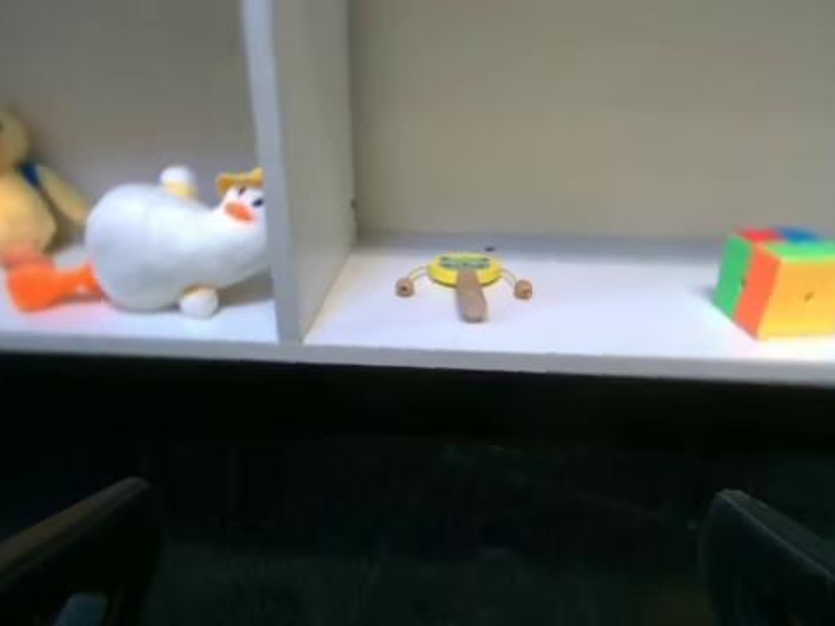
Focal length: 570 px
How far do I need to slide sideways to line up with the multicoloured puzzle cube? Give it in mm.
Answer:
right 190 mm
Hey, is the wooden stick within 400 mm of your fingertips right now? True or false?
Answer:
true
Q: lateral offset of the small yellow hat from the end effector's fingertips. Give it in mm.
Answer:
left 121 mm
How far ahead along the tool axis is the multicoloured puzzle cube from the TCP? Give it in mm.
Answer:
216 mm
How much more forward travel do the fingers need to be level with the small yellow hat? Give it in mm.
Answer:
264 mm
